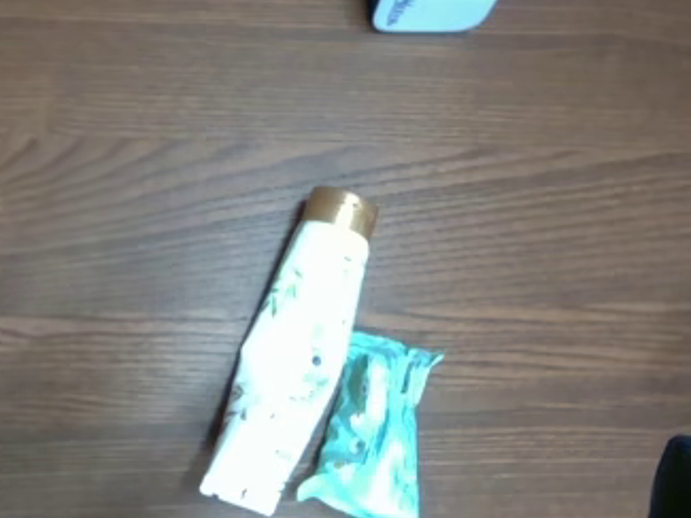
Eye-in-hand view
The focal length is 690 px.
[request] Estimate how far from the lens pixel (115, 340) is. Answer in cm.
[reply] Measured from the camera, pixel (115, 340) is 44.4cm away.
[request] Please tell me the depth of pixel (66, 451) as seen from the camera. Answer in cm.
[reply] In this image, the depth of pixel (66, 451) is roughly 42.6cm.
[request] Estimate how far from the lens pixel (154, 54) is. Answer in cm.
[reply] In camera coordinates, pixel (154, 54) has a depth of 48.1cm.
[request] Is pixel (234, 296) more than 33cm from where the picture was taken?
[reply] yes
